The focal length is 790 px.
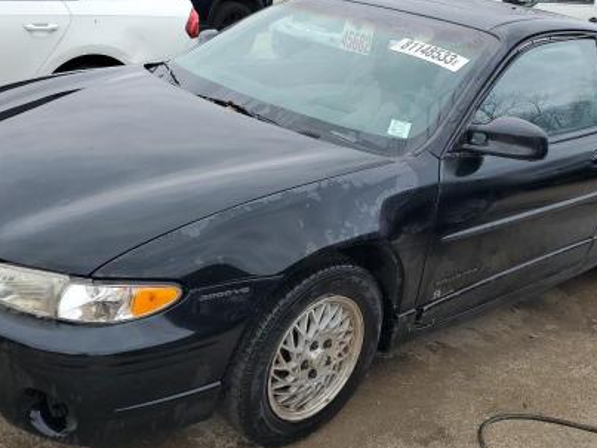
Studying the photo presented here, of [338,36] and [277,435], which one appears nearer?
[277,435]

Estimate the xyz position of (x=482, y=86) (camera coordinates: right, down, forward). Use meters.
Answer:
(0.73, -0.55, 3.19)

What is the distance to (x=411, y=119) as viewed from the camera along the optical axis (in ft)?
10.2

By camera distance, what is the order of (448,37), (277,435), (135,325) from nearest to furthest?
(135,325)
(277,435)
(448,37)

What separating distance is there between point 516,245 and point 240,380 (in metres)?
1.53

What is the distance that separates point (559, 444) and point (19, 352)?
2.10 metres

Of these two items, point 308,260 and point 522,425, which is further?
point 522,425

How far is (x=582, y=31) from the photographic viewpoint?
3.86 meters

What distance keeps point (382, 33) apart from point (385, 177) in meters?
0.93

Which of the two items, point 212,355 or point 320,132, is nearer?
point 212,355

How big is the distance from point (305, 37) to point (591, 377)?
2.05 m

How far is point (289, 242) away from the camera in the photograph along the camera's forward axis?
2509 mm

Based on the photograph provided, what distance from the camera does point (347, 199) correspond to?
2712 millimetres

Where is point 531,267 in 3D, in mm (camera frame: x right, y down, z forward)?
(1059, 199, 3673)

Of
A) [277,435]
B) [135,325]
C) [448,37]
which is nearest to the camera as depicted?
[135,325]

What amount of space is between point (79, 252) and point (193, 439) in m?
0.93

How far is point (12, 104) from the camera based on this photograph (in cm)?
325

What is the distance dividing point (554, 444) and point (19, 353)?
2.09 meters

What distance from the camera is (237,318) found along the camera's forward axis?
2414 mm

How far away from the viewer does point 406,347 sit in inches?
145

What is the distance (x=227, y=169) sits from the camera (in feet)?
8.78

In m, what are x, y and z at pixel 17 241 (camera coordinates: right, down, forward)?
(-0.84, 0.05, 2.31)

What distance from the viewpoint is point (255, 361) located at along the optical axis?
8.30 feet
